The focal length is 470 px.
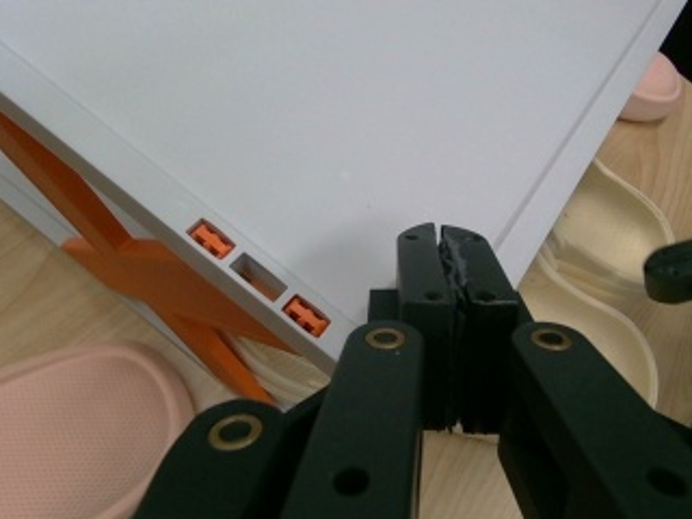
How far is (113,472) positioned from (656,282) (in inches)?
10.20

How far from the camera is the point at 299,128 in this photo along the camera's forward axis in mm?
136

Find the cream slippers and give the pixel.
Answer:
(606, 228)

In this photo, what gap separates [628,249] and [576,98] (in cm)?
21.7

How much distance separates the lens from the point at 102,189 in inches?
4.78

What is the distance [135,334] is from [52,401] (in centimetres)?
5.1

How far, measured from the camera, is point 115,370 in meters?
0.226

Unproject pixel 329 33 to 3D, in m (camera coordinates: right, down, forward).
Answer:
(-0.005, -0.073, 0.153)

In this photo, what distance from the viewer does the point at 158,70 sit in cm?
13.4

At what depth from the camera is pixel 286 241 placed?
121mm

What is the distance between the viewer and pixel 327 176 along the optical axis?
5.20 inches

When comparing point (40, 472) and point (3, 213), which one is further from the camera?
point (3, 213)

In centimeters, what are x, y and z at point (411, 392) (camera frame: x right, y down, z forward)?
(0.9, 1.7, 6.0)

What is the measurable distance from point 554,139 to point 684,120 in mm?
383

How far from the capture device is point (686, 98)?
441 millimetres

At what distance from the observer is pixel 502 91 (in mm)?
161

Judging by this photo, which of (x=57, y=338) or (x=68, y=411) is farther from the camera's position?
(x=57, y=338)
